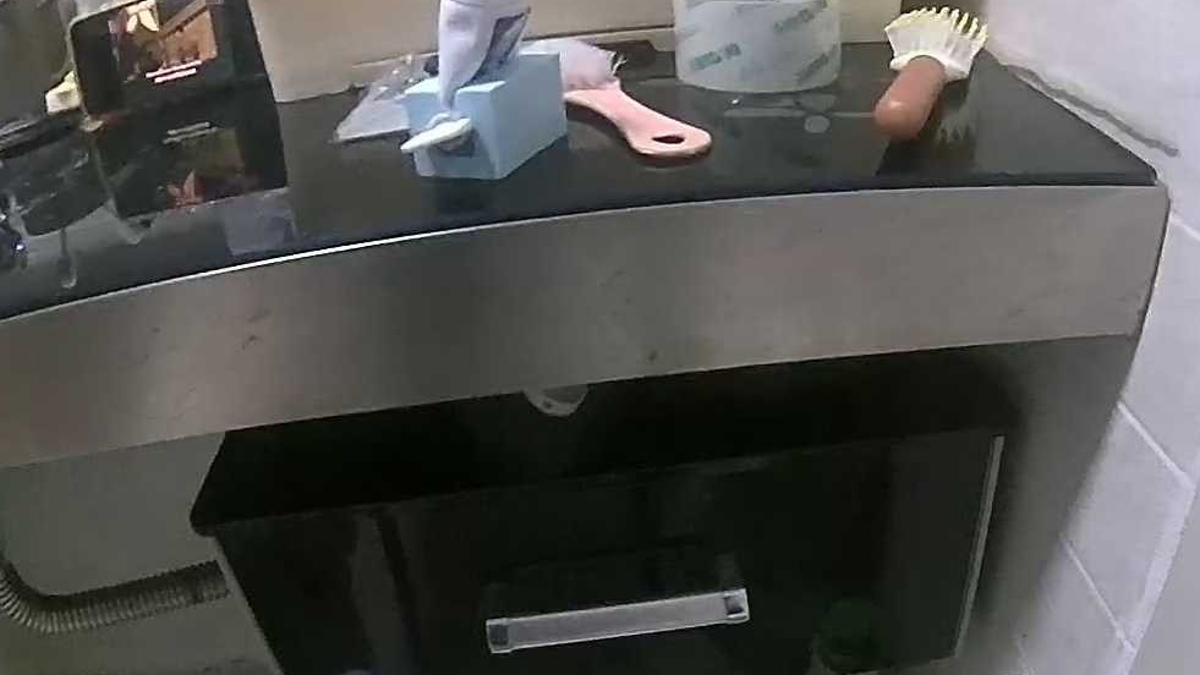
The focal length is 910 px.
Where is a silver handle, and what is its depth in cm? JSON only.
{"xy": [617, 623], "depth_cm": 49.1}
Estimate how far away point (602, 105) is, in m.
0.36
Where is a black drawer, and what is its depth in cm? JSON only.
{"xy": [611, 549], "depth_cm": 48.9}
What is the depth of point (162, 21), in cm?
47.2
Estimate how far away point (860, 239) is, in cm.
31.1
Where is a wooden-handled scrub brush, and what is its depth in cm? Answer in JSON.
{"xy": [922, 72], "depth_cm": 34.4}
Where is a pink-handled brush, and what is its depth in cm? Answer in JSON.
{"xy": [641, 127], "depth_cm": 34.5}
